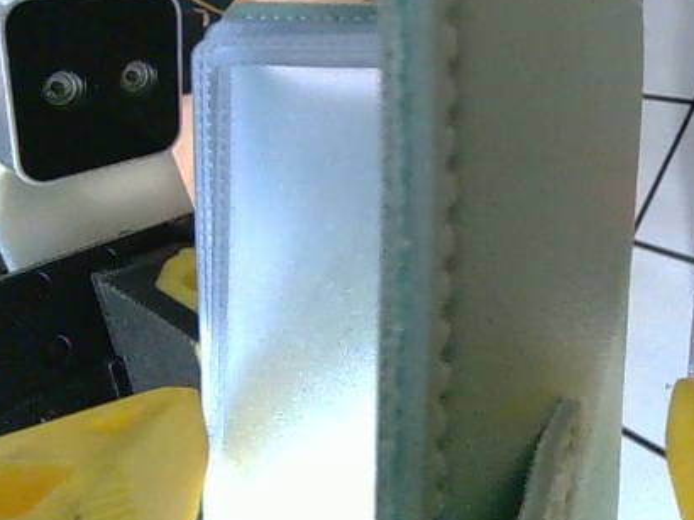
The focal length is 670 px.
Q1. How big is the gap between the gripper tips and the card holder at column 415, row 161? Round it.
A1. 5 cm

